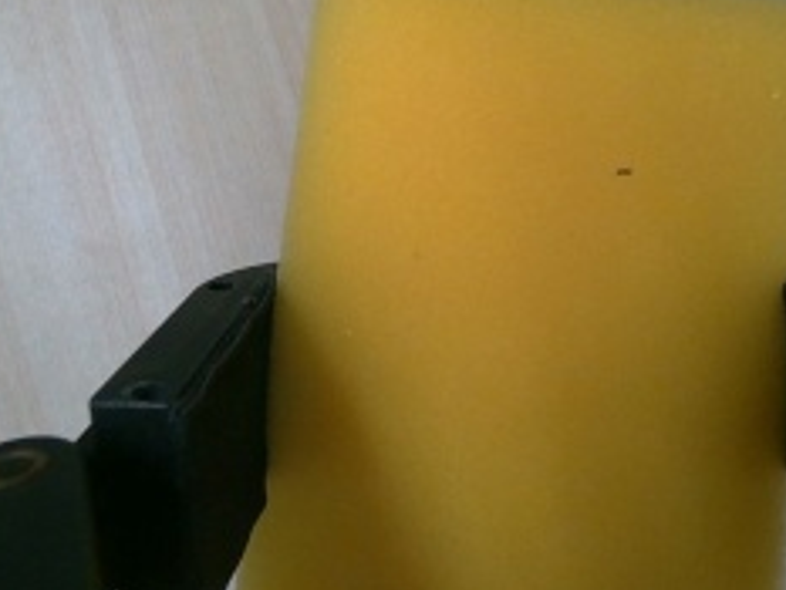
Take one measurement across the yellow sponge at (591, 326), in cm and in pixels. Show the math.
Actual size ≈ 5.7 cm
Endpoints: (277, 296), (784, 345)
Size in the image = √((784 - 277)² + (345 - 296)²) = 509 px
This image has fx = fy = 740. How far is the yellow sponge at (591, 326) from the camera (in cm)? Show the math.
Depth = focal length · actual size / size in the image = 740 · 5.7 / 509 = 8.3 cm
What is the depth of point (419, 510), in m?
0.079
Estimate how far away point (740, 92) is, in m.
0.080
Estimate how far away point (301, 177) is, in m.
0.082
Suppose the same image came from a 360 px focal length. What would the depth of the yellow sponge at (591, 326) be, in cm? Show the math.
Depth = focal length · actual size / size in the image = 360 · 5.7 / 509 = 4.0 cm
